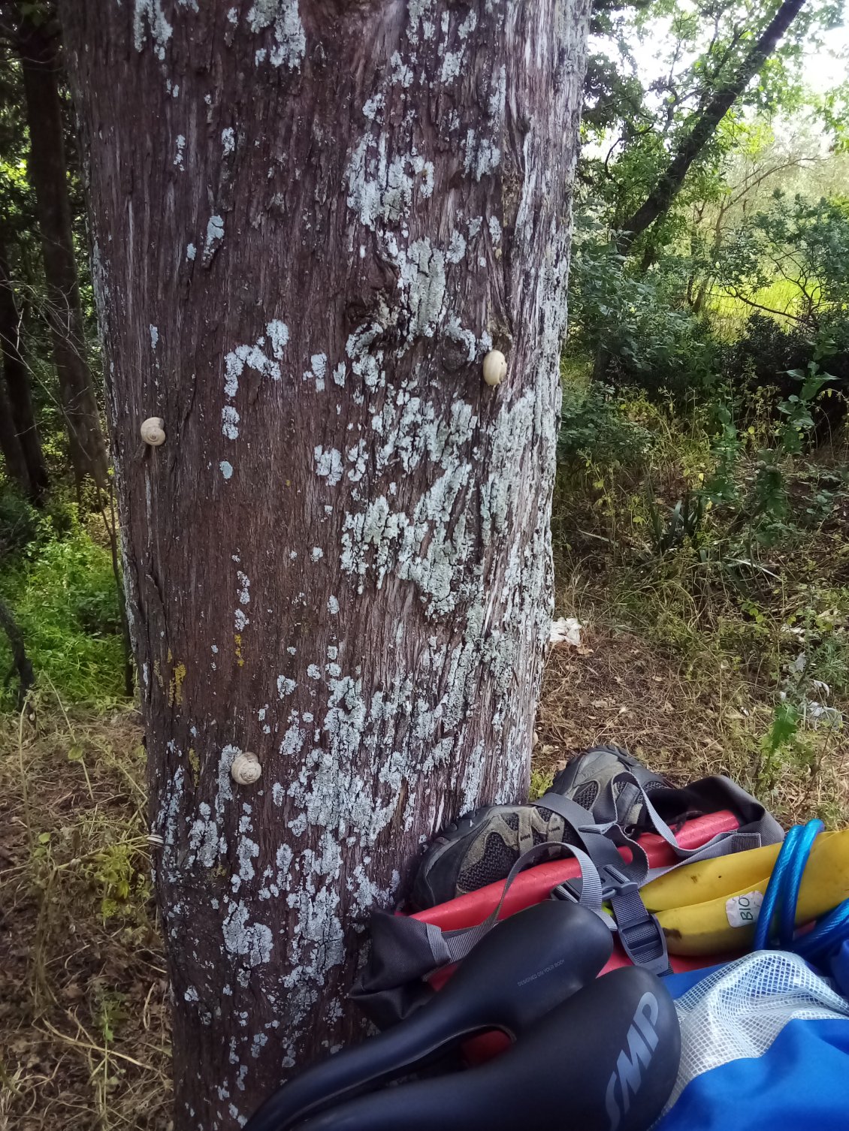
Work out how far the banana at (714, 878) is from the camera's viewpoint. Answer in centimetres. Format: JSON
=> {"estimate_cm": 55.2}
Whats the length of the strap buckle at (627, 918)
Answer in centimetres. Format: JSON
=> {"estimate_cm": 7.8}
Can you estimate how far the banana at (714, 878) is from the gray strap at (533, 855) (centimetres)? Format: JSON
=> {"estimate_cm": 11.4}
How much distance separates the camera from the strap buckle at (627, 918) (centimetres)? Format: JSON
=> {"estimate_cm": 53.9}
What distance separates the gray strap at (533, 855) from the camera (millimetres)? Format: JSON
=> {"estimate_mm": 549}
